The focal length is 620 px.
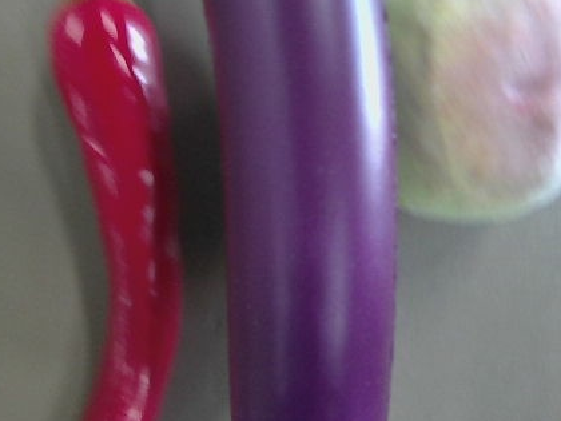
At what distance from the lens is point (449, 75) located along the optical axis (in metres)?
0.174

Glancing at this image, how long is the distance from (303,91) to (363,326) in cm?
5.1

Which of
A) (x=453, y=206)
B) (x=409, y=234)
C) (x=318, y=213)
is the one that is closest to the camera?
(x=318, y=213)

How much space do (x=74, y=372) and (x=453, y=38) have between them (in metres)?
0.163

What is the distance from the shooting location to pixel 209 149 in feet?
0.721

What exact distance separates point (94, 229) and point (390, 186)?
11.8 centimetres

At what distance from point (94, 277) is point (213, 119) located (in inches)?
2.70

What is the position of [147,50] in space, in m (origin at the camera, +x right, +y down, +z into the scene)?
(-0.042, -0.050, 0.191)

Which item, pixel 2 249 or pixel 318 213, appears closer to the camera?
pixel 318 213

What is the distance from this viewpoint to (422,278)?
0.237 meters

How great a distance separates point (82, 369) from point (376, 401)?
114 mm

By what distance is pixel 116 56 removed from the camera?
0.610 feet

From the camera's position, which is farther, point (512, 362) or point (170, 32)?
point (512, 362)

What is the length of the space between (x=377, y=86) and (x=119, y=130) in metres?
0.090

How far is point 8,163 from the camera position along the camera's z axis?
8.15 inches

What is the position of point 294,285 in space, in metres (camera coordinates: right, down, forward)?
(0.003, 0.016, 0.131)

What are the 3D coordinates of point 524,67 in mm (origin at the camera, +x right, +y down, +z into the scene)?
(67, -39, 171)

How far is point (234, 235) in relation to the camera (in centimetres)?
14.1

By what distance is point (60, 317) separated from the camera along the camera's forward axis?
0.694 feet

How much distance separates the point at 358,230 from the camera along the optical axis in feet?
0.426

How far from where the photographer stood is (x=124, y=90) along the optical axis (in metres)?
0.186

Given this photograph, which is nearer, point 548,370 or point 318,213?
point 318,213

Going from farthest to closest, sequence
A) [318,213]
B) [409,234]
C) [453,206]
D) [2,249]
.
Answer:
[409,234] → [2,249] → [453,206] → [318,213]
